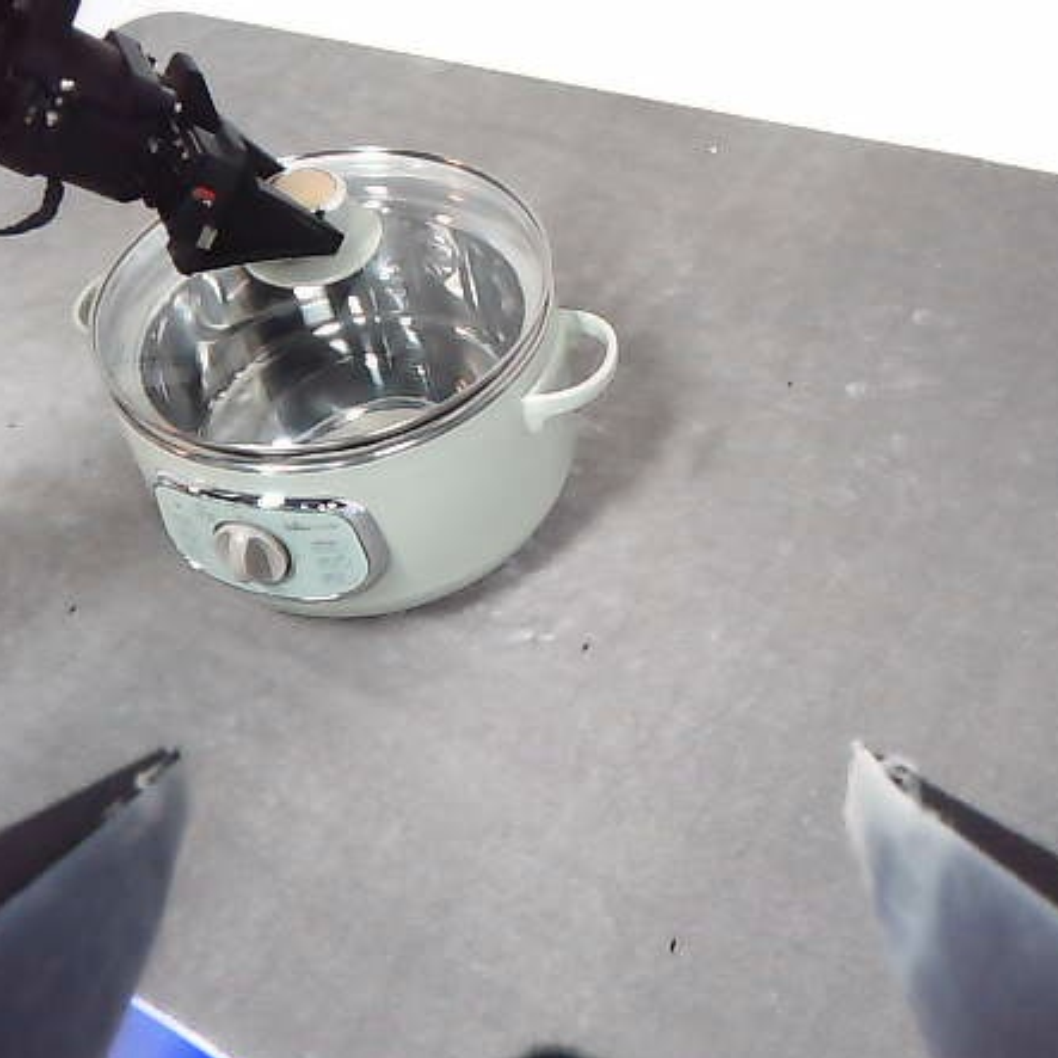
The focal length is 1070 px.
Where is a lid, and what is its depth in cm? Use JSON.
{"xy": [268, 359], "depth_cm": 63.4}
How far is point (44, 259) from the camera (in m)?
0.825
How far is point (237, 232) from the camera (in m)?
0.497
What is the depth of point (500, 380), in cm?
51.0
